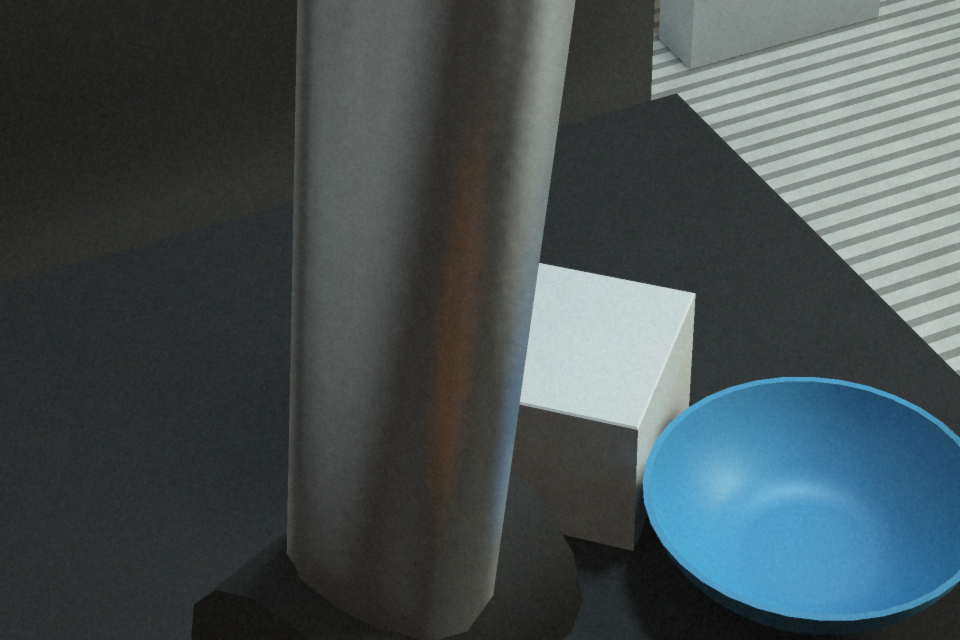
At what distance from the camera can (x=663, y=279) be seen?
3.200 ft

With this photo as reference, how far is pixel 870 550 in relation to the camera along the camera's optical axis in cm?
82.6

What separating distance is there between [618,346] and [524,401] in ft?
0.170

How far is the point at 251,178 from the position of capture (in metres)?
1.074

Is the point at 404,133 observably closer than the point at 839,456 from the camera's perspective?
Yes

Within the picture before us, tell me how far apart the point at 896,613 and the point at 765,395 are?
0.439 ft

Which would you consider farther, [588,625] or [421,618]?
[588,625]

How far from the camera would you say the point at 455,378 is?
520 mm

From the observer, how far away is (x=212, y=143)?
1.050 meters

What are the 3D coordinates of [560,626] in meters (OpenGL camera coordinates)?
(0.026, -0.100, -0.647)

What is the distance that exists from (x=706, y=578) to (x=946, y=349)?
124.0 centimetres

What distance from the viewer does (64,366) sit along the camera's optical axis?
3.069 ft

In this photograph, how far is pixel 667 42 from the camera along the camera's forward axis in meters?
2.380

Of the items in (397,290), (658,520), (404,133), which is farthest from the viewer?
(658,520)

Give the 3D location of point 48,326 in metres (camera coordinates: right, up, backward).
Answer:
(-0.208, -0.003, -0.959)

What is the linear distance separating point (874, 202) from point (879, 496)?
4.377 feet

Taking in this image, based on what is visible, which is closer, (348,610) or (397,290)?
(397,290)

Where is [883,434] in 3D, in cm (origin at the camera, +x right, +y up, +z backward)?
(17.2, -4.9, -84.9)

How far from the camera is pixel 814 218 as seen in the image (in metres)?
2.119

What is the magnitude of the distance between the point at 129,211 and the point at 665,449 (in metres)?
0.362

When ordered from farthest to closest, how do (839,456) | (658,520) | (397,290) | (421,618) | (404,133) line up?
(839,456), (658,520), (421,618), (397,290), (404,133)

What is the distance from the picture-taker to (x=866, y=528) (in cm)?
83.6

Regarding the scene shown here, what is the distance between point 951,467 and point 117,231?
1.524 ft
